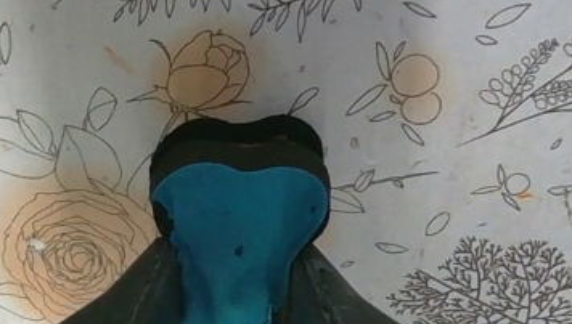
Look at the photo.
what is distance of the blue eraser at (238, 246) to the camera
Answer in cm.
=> About 13.4 centimetres from the camera.
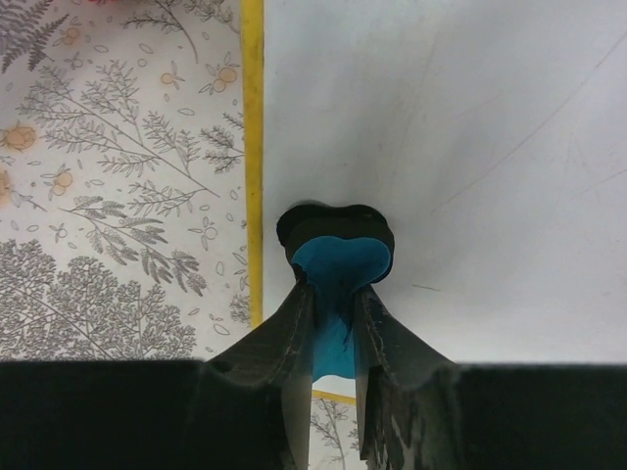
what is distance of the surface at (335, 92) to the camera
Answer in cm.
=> About 11.9 centimetres from the camera.
